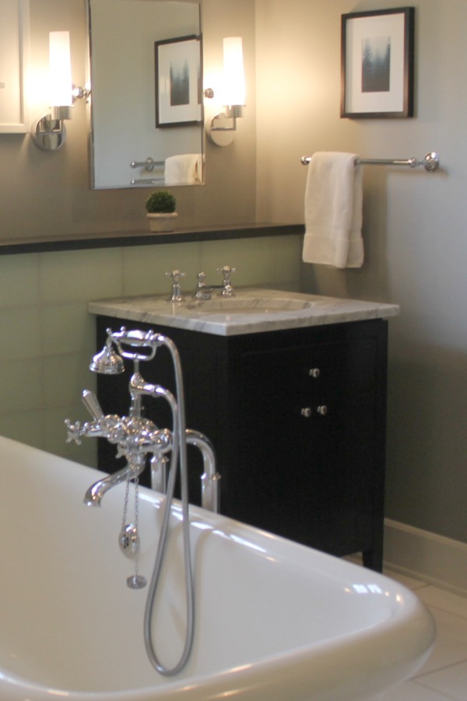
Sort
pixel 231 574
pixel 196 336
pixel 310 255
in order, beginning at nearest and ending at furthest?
pixel 231 574 → pixel 196 336 → pixel 310 255

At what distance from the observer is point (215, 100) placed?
362 centimetres

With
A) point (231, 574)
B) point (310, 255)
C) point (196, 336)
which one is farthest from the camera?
point (310, 255)

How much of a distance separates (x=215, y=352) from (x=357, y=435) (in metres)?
0.56

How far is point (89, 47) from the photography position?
10.8ft

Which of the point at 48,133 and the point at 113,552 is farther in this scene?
the point at 48,133

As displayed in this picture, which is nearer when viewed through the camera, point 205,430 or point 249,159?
point 205,430

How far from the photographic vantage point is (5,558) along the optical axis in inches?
102

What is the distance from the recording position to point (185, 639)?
208 cm

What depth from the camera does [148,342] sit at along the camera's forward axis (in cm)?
212

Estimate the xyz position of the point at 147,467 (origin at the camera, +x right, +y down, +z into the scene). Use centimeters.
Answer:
(-26, 35, 305)

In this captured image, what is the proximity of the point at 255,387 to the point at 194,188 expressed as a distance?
44.9 inches

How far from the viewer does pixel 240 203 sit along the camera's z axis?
3.81 meters

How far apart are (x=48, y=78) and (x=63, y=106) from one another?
11 centimetres

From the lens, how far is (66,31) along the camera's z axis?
3207mm

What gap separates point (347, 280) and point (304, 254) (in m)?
0.18

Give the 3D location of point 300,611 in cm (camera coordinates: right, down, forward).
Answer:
(12, 48, 188)

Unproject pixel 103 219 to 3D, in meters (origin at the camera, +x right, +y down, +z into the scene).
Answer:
(-0.44, -0.44, 3.44)

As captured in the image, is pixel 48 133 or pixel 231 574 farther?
pixel 48 133

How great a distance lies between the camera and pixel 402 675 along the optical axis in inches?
62.1

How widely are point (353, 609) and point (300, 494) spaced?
1.15 meters

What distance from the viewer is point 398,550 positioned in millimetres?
3395

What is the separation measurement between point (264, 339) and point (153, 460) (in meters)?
0.65
